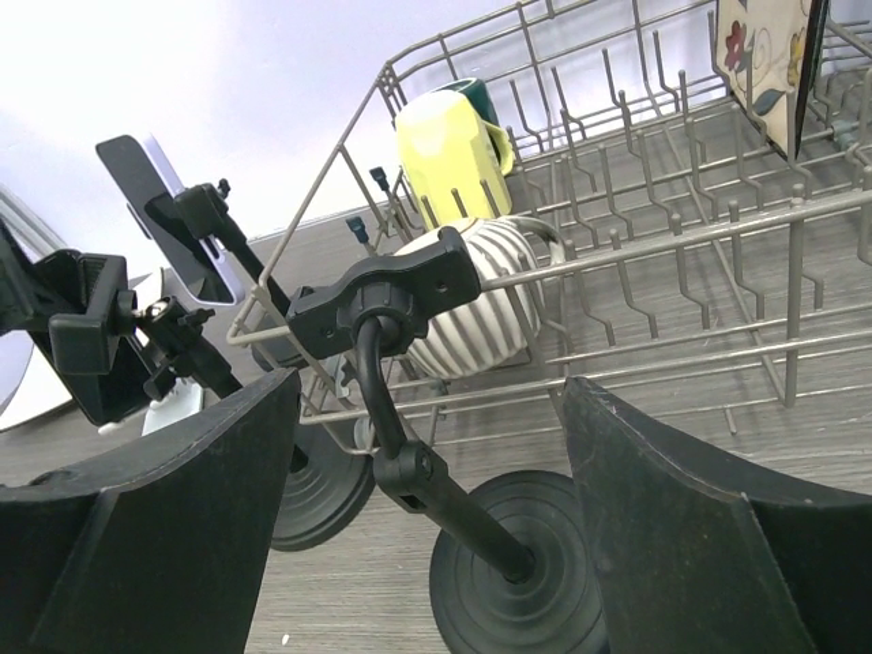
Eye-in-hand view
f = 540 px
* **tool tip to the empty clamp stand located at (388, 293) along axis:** 52 millimeters.
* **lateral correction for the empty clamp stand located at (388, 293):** Left.
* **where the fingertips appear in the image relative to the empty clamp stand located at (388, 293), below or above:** Below.
